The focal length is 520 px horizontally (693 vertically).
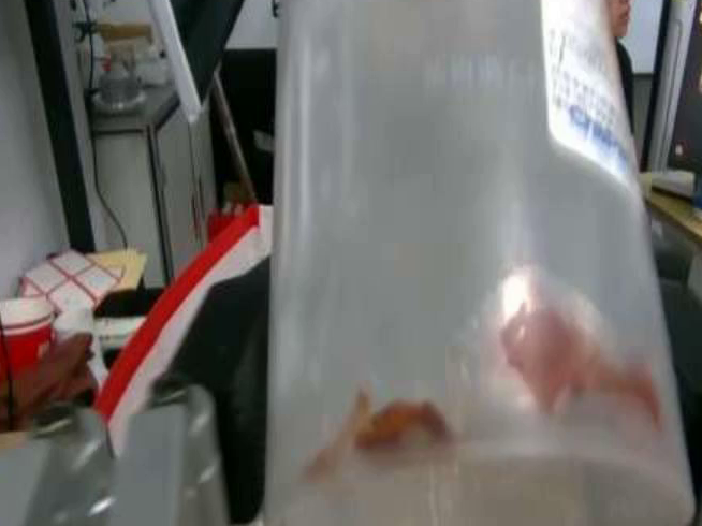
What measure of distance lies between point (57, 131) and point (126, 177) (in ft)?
1.420

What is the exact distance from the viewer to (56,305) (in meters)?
1.084

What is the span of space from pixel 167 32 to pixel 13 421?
22.82 inches

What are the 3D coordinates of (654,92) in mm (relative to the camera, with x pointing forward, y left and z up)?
(2537, -1563, 659)

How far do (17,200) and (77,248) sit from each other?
0.218 m

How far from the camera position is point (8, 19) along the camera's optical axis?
1044 millimetres

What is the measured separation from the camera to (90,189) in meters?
1.405

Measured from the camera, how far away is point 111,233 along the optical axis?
149.2cm

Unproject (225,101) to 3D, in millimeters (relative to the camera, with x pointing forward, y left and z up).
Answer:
(2506, 584, 574)

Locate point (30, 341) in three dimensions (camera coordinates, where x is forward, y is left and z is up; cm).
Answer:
(100.3, 58.4, -10.8)

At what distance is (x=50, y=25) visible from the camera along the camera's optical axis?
1.132 metres

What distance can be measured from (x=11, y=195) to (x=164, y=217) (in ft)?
2.332

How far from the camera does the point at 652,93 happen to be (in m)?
2.549

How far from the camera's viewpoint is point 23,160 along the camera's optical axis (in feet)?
3.615

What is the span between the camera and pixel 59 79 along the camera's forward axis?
1171mm

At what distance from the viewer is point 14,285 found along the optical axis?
1098 mm

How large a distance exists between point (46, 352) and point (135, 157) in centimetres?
72.3

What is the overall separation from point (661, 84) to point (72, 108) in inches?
101.74
